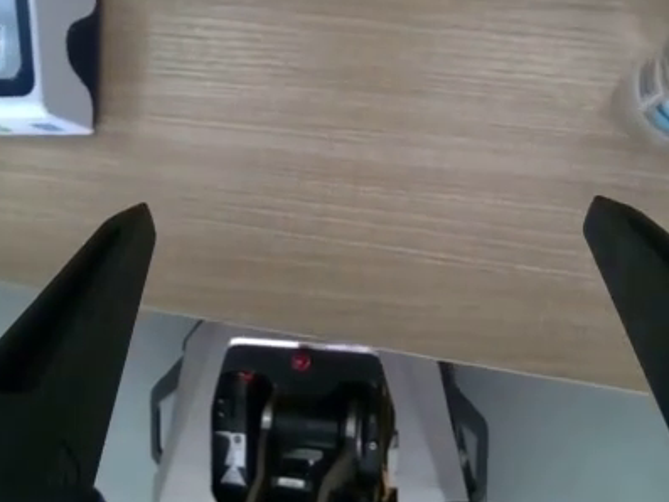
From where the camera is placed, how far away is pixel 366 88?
34.9cm

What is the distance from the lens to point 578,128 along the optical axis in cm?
32.1

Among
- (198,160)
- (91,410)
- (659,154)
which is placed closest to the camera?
(91,410)

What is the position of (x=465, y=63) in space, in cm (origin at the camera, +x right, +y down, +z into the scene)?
(7.9, -11.4, 33.5)

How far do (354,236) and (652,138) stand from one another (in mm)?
180

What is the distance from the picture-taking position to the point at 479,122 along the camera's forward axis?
1.094ft

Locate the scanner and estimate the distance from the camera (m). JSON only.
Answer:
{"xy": [7, 39], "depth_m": 0.342}

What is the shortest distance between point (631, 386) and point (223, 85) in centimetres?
31.8

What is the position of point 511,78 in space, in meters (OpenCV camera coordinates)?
(0.105, -0.103, 0.329)

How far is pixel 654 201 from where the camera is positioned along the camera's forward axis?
31.3cm

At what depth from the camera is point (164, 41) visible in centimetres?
38.3

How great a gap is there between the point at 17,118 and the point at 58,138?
4.4 cm

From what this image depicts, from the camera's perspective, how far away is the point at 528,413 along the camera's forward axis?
102.1 cm

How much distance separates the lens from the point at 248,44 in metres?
0.368

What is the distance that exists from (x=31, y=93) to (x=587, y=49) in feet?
1.112

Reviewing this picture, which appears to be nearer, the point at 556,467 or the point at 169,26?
the point at 169,26

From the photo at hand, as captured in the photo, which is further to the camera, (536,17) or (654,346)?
(536,17)

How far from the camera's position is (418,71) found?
34.2 cm
